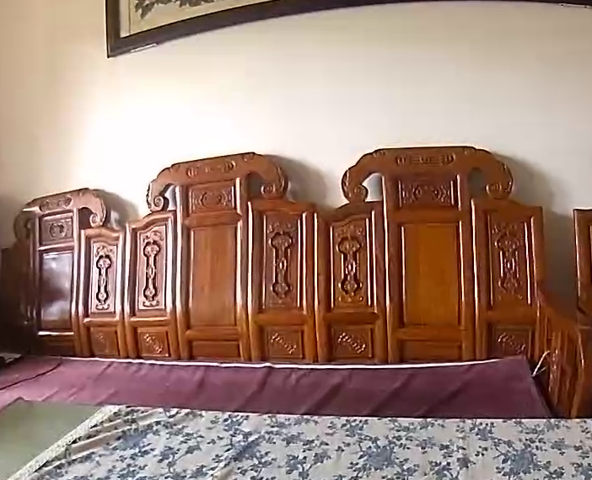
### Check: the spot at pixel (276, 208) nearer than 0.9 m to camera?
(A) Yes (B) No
(B)

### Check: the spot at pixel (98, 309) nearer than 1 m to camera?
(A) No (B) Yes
(A)

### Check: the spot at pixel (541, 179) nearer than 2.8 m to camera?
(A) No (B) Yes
(B)

